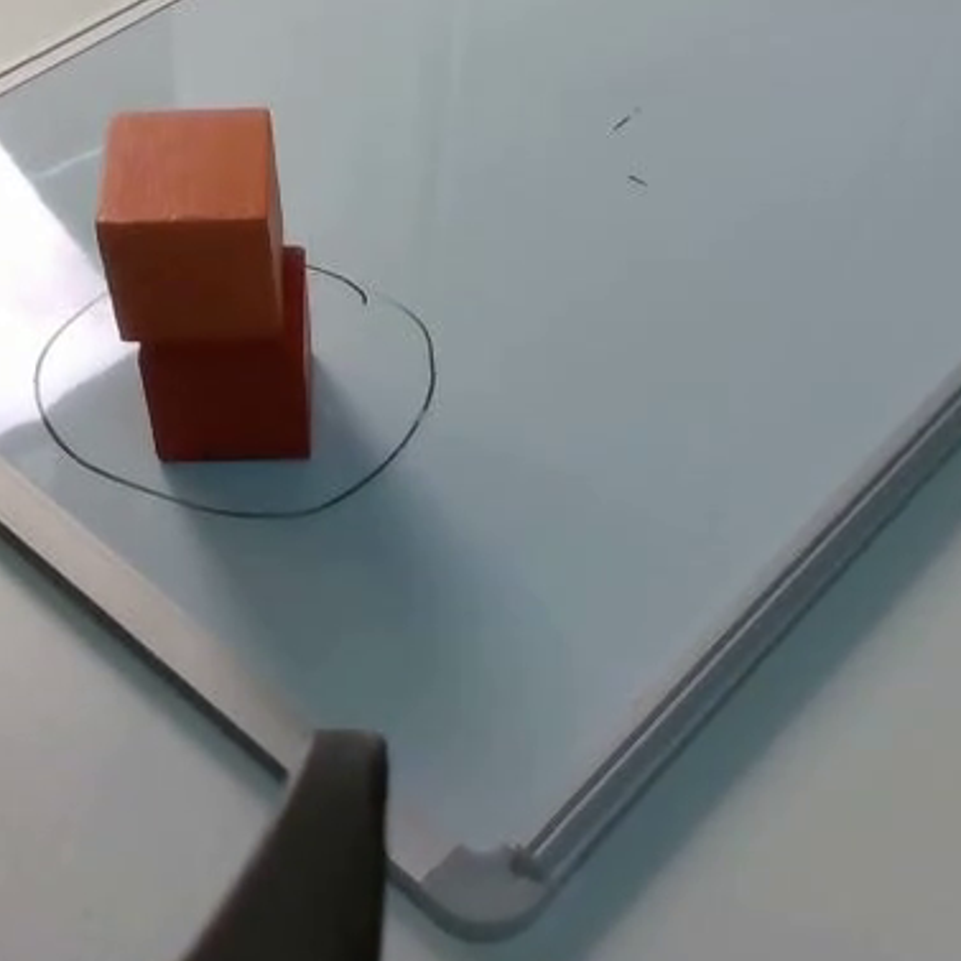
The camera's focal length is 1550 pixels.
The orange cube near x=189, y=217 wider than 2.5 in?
no
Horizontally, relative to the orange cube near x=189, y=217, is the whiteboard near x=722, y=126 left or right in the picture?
right
